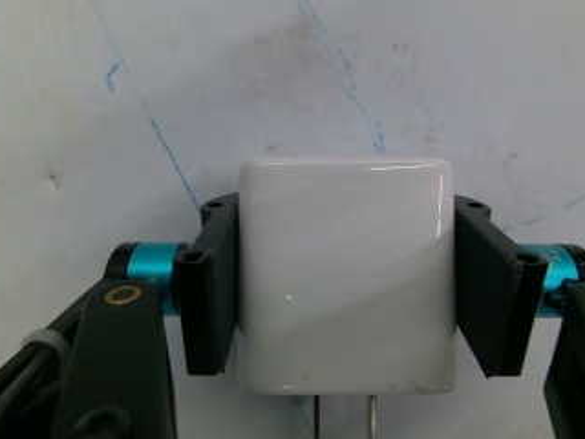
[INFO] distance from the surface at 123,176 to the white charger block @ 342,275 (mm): 72
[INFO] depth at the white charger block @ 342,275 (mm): 79
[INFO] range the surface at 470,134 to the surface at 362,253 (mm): 57
